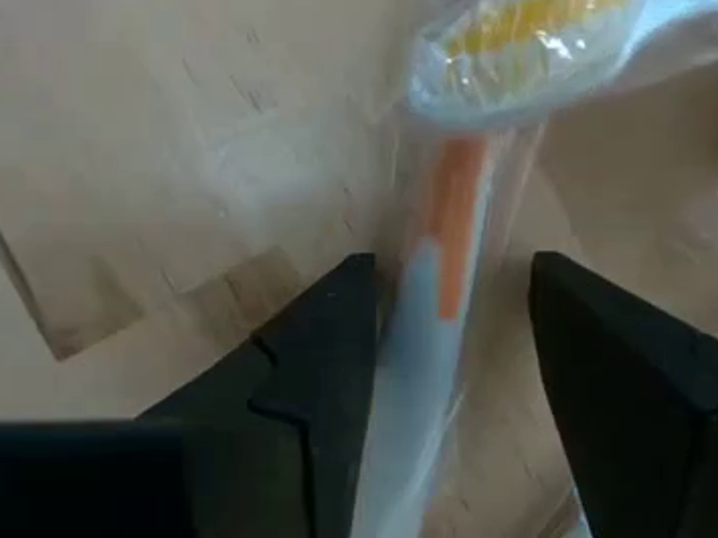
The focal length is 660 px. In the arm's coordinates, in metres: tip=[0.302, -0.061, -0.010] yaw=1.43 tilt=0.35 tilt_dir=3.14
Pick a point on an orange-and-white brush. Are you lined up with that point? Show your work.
Orange-and-white brush: at (460, 201)
Spot straight below the gripper: (468, 286)
Gap right in the picture ≈ -0.002 m
Gap up in the picture ≈ 0.015 m
Picture right, in the arm's axes = (cos(yaw), sin(yaw)) = (cos(1.43), sin(1.43)) = (0.140, 0.990)
Picture up, in the arm's axes = (-sin(yaw), cos(yaw)) = (-0.990, 0.140)
Move = gap right × picture right + gap up × picture up = -0.002 × (0.140, 0.990) + 0.015 × (-0.990, 0.140) = (-0.015, 0.000) m
Target = tip + move = (0.302, -0.061) + (-0.015, 0.000) = (0.287, -0.061) m
Length of the move = √((-0.015)² + 0.000²) = 0.015 m
Lined up (within 0.02 m)? 0.015 < 0.02, so yes
